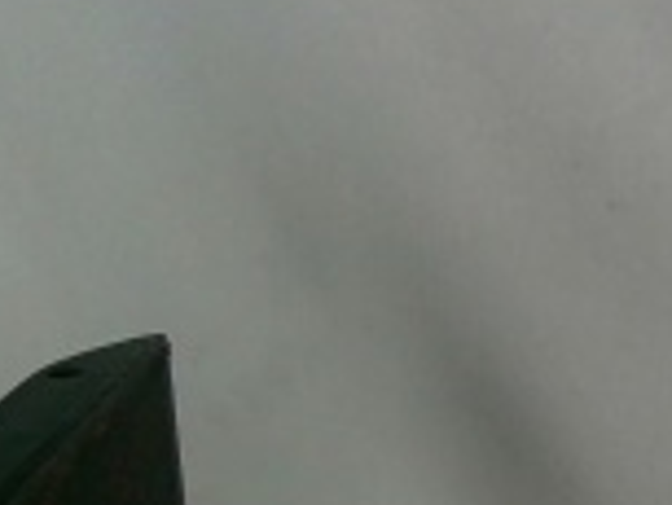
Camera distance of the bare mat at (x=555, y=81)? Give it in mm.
About 143 millimeters.

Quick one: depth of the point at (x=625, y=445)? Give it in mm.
About 142 millimeters.

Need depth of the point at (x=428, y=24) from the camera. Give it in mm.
About 148 millimeters.

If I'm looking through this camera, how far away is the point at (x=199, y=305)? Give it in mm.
About 158 millimeters.

